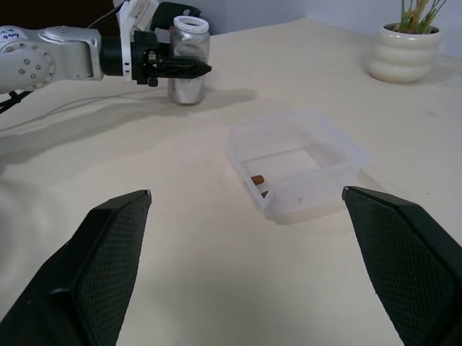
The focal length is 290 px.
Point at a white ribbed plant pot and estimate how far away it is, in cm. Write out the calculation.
Position in the image: (403, 57)
Edges: (373, 52), (434, 57)
Apparent size = sqrt((434 - 373)^2 + (57 - 52)^2) = 61 px
Physical size ≈ 10.3 cm
Distance from the camera = focal length * physical size / apparent size = 290 * 10.3 / 61 = 49.0 cm
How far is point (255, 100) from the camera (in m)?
0.477
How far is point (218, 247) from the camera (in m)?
0.250
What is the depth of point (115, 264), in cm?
7.0
